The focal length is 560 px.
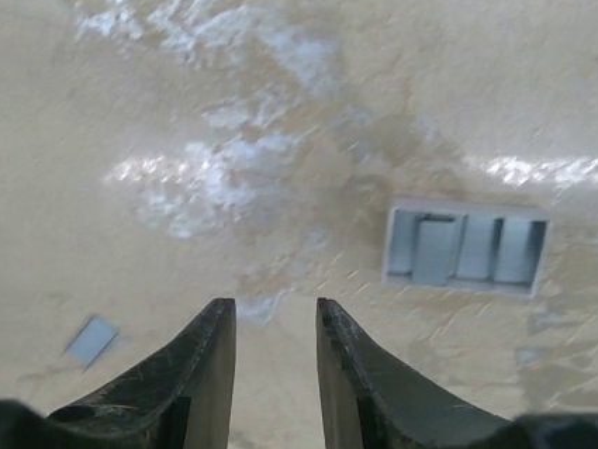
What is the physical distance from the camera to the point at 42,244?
0.736 ft

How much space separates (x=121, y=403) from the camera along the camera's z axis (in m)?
0.076

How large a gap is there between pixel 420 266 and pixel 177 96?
0.344 ft

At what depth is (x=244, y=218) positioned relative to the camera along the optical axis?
211 millimetres

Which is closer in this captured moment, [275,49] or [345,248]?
[275,49]

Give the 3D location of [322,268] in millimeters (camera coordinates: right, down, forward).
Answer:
(9, 17, 216)

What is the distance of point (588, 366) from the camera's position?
0.220 metres

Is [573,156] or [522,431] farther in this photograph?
[573,156]

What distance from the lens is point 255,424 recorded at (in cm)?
24.8

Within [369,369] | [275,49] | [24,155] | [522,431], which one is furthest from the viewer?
[24,155]

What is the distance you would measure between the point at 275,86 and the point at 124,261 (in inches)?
3.70

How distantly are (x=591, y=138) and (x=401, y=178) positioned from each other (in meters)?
0.063

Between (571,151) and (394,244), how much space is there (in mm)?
67

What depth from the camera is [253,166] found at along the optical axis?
203 millimetres

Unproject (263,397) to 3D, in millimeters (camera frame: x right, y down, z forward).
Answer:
(-16, 77, 242)

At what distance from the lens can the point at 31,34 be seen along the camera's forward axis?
194 mm

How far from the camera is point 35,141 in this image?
208mm
